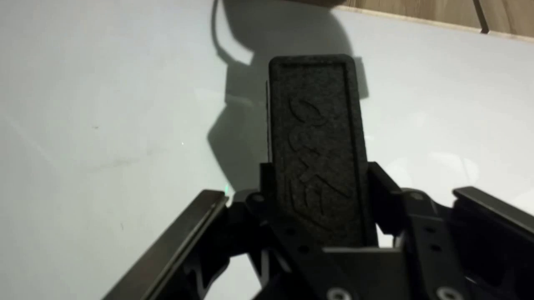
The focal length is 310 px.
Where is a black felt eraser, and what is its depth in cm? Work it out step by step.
Location: (319, 146)
Endpoints: (270, 157), (364, 146)
Span in pixels = sqrt((364 - 270)^2 + (157 - 146)^2) = 95 px
True span: about 4.7 cm
Depth = focal length * true span / span in pixels = 310 * 4.7 / 95 = 15.3 cm
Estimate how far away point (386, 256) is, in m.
0.093
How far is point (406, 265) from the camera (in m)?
0.089
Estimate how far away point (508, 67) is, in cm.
40.4
